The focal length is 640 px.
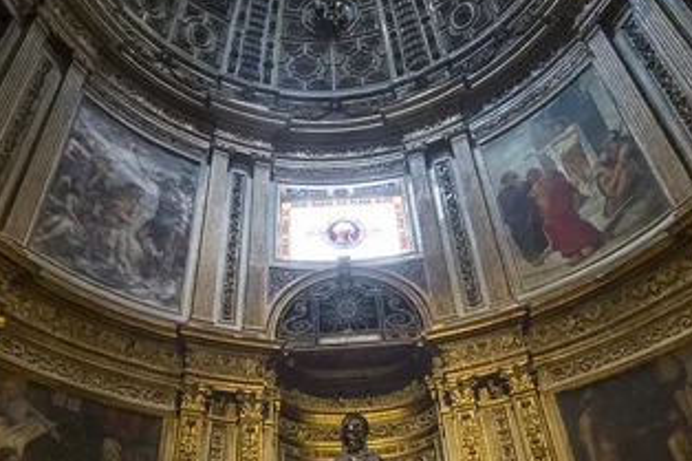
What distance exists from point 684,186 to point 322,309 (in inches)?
232

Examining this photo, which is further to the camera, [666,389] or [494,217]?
[494,217]

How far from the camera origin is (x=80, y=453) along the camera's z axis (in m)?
8.00

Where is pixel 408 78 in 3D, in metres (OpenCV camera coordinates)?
(1.42, -3.46, 15.10)

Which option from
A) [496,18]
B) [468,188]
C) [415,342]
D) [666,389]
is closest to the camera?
[666,389]

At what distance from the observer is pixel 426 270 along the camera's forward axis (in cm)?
1156

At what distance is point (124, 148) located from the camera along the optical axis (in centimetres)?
1180

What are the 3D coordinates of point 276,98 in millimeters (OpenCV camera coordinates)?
(-1629, -3031, 15099)

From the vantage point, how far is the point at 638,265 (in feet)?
29.5

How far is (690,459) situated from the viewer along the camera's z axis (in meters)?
7.61

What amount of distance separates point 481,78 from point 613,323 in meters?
6.40

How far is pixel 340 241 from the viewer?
1243 cm

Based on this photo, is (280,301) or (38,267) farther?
(280,301)

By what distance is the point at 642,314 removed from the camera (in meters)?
8.79

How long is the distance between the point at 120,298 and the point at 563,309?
6706mm

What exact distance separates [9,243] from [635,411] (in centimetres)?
839

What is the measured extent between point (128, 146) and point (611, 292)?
859 centimetres

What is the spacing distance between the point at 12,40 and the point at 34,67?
49 centimetres

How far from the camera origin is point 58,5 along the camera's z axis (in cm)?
1164

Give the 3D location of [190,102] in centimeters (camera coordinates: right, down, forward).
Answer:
(-320, -259, 1329)

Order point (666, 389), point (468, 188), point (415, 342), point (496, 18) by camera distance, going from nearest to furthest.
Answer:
point (666, 389) → point (415, 342) → point (468, 188) → point (496, 18)

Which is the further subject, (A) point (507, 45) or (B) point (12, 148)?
(A) point (507, 45)

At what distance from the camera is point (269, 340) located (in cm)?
1024
